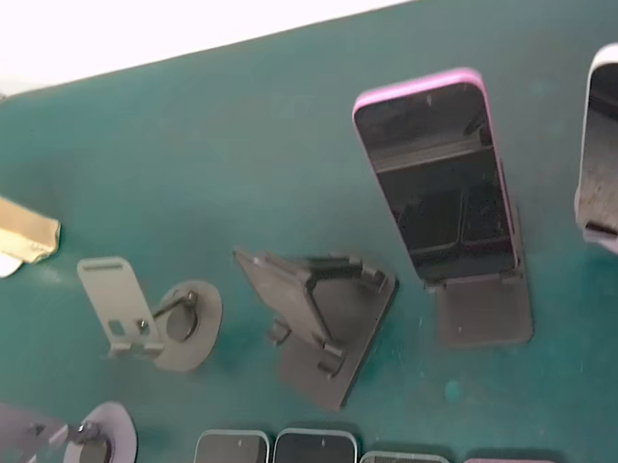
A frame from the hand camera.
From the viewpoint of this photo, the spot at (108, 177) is 63 centimetres away.
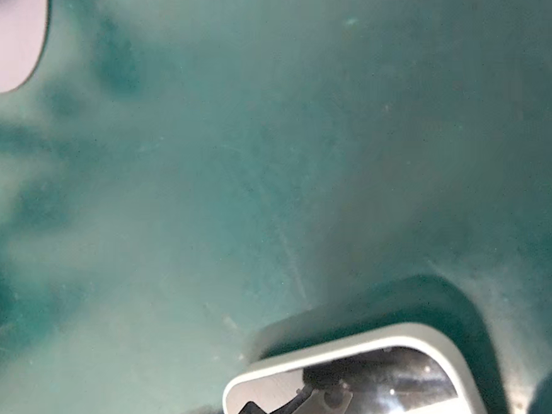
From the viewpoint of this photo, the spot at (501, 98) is 7 centimetres away.
